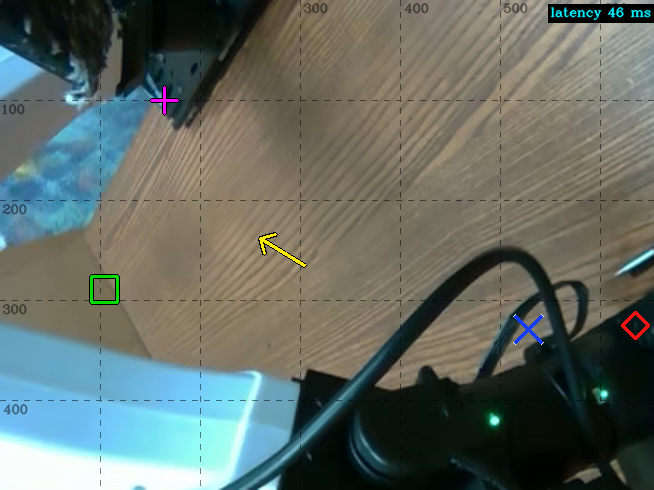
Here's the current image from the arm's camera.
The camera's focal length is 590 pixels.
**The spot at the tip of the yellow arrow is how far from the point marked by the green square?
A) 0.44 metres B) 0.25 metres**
A

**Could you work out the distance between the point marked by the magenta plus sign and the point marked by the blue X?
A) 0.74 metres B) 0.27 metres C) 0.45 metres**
C

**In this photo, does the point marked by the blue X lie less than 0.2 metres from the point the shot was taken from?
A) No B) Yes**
A

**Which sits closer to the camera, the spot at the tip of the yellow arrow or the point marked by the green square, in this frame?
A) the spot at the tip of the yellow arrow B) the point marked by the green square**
A

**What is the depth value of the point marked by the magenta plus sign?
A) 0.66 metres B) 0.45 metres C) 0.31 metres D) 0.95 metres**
A

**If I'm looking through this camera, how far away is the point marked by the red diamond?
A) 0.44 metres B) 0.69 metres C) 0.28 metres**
C

